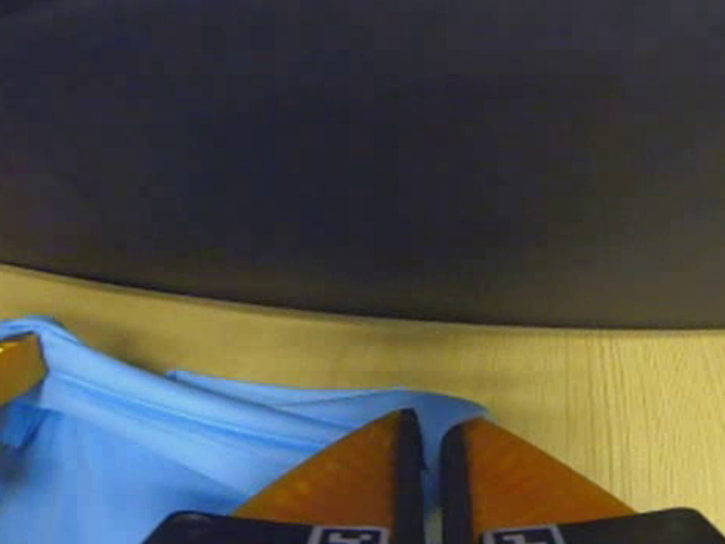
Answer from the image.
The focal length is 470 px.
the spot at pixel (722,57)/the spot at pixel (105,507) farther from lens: The spot at pixel (105,507)
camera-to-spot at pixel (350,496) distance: 0.098 metres
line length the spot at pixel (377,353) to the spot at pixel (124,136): 0.211 metres
